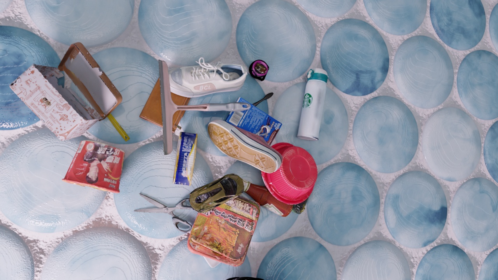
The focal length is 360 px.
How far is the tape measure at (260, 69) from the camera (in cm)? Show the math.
Edge pixels: (262, 60), (254, 78)
Actual size across the line of sight: about 6.0 cm
Size in pixels = sqrt((262 - 254)^2 + (78 - 60)^2) = 20 px
Depth = focal length * actual size / size in pixels = 360 * 6.0 / 20 = 108.0 cm
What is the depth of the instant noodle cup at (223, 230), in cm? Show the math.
Edge pixels: (240, 196), (218, 261)
Actual size across the line of sight: about 19.4 cm
Size in pixels = sqrt((240 - 218)^2 + (261 - 196)^2) = 69 px
Depth = focal length * actual size / size in pixels = 360 * 19.4 / 69 = 101.2 cm
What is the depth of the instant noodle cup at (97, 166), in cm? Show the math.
Edge pixels: (62, 179), (119, 192)
Actual size across the line of sight: about 14.7 cm
Size in pixels = sqrt((119 - 62)^2 + (192 - 179)^2) = 58 px
Depth = focal length * actual size / size in pixels = 360 * 14.7 / 58 = 91.2 cm
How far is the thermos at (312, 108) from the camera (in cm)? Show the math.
Edge pixels: (319, 68), (307, 140)
Actual size across the line of sight: about 22.9 cm
Size in pixels = sqrt((319 - 307)^2 + (140 - 68)^2) = 73 px
Depth = focal length * actual size / size in pixels = 360 * 22.9 / 73 = 112.9 cm
